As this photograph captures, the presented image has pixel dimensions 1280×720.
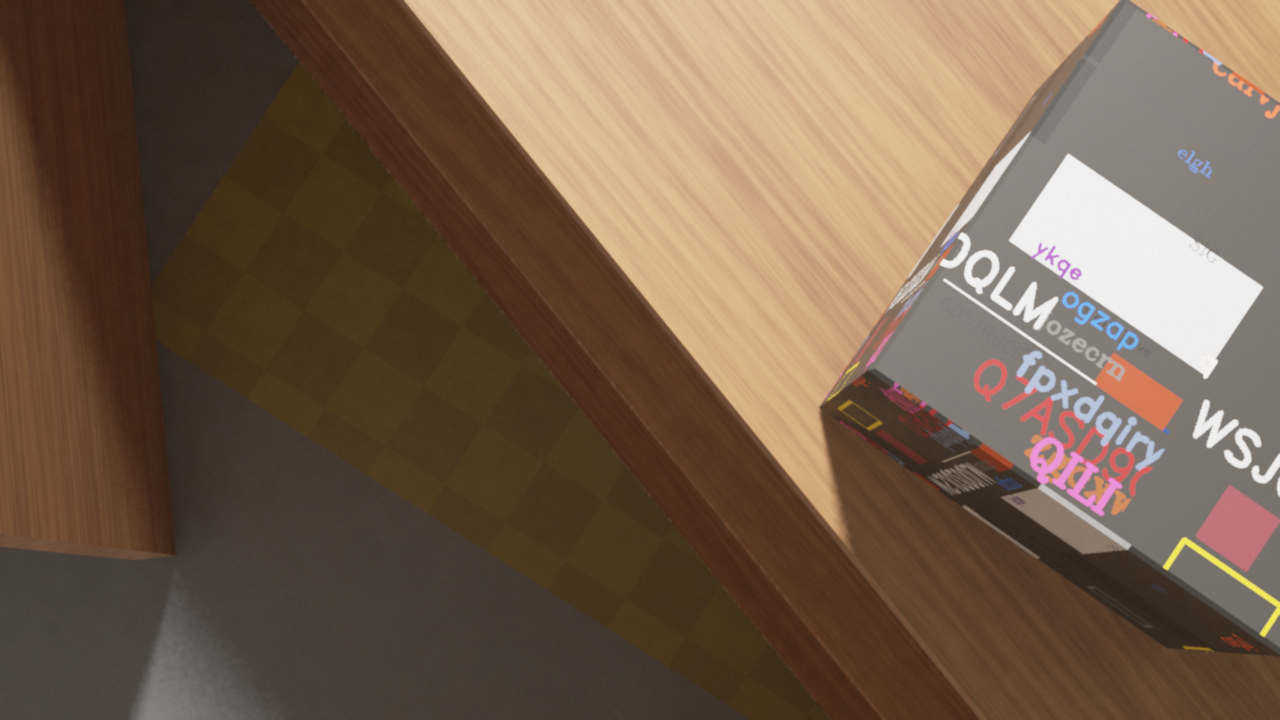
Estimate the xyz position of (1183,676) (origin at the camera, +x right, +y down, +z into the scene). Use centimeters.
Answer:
(9.7, 5.7, 44.9)

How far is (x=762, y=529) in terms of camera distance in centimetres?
64.7

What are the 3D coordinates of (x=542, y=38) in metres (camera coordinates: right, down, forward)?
(-0.018, -0.058, 0.456)

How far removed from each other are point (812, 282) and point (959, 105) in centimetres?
4.2

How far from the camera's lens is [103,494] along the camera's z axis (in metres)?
0.72

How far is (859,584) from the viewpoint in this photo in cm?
64.7

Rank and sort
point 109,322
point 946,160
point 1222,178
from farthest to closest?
point 109,322 > point 946,160 > point 1222,178

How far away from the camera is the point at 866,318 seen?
1.487ft

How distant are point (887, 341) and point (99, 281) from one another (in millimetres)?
424

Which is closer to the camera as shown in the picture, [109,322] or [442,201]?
[109,322]

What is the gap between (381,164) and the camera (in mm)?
863

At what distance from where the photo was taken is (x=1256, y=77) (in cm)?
46.0

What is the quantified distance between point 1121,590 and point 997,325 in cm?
6.5

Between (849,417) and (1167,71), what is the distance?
0.09 m

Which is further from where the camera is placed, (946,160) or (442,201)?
(442,201)

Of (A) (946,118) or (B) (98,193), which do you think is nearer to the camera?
(A) (946,118)

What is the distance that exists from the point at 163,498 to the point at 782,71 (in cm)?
42.8

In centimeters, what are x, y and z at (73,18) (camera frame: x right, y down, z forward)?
(-17.1, -10.3, 75.7)

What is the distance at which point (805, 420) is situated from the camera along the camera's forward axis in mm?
451

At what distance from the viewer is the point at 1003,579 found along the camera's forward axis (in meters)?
0.45

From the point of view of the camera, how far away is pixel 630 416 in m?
0.85

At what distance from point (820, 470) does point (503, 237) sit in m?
0.22

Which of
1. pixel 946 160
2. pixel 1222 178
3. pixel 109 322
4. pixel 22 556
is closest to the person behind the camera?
pixel 1222 178
